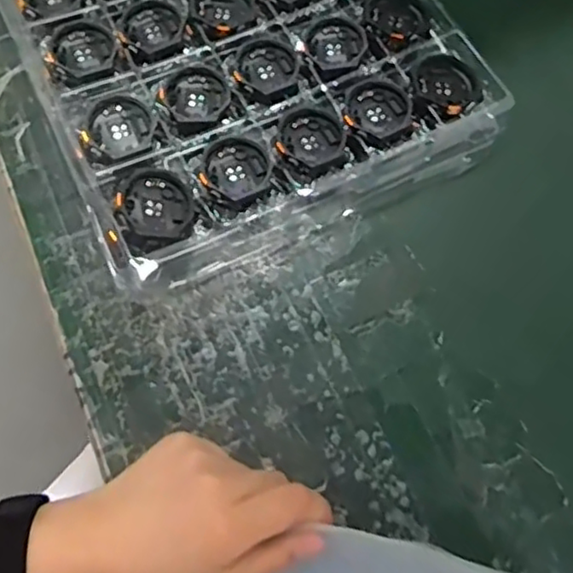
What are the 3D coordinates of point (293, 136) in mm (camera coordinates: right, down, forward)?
(5, -107, 462)

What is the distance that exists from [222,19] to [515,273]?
12.69 inches

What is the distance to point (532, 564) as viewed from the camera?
1.377ft

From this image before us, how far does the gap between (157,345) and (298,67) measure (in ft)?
0.733

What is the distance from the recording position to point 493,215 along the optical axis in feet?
1.970

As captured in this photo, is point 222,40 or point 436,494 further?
point 222,40

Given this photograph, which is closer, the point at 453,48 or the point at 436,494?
the point at 436,494

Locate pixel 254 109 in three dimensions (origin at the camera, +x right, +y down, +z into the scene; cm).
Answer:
(-2.3, -12.9, 46.8)

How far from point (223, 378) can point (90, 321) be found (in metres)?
0.096

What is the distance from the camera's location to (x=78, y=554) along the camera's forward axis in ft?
1.208

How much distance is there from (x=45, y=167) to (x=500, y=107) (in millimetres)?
334

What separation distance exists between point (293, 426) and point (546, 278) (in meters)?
0.255

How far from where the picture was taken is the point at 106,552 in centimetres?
36.7

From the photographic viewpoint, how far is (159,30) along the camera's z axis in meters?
0.481

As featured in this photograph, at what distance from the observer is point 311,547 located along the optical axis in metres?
0.381

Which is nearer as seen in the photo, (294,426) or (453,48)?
(294,426)

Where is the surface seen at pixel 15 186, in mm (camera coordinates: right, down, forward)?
(-195, -73, 468)

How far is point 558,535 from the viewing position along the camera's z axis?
0.424 meters

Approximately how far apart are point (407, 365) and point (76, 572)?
225 mm

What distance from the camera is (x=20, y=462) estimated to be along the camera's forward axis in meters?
1.129

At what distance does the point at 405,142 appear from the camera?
0.462 metres
